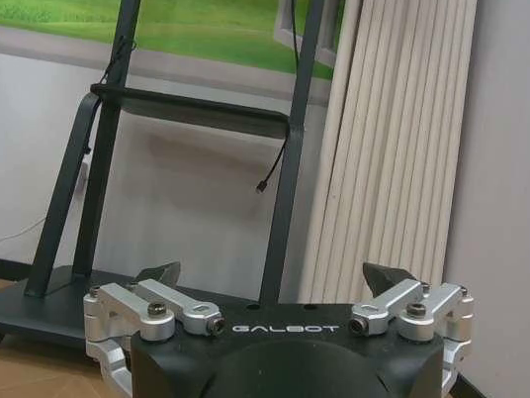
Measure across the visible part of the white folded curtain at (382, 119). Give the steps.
True size ≈ 36.5 cm
Edges: (328, 111), (460, 132)
Apparent size = √((460 - 328)² + (132 - 111)²) = 134 px
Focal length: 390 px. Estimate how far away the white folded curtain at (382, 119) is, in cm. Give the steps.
Depth = focal length · true size / apparent size = 390 · 36.5 / 134 = 106.2 cm
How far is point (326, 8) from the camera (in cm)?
119.3
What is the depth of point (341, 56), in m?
1.069
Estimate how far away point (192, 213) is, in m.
1.194
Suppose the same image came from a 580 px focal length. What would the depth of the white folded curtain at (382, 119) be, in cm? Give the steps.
Depth = focal length · true size / apparent size = 580 · 36.5 / 134 = 158.0 cm
